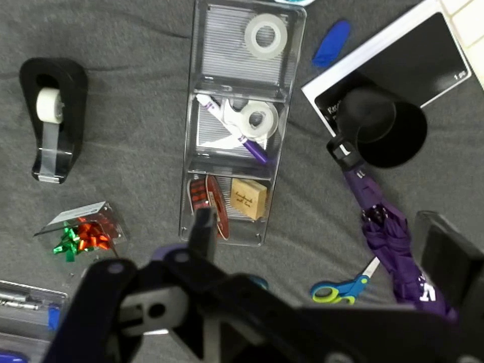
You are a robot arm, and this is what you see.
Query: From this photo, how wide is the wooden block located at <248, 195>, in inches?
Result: In reality, the wooden block located at <248, 195> is 2.1 in wide.
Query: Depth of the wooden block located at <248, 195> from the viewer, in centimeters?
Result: The distance from the camera to the wooden block located at <248, 195> is 53.5 cm.
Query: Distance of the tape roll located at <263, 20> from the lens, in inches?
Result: From the viewpoint of this photo, the tape roll located at <263, 20> is 18.2 in away.
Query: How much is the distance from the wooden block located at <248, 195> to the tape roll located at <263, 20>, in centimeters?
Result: A straight line from the wooden block located at <248, 195> to the tape roll located at <263, 20> would be 23.4 cm long.
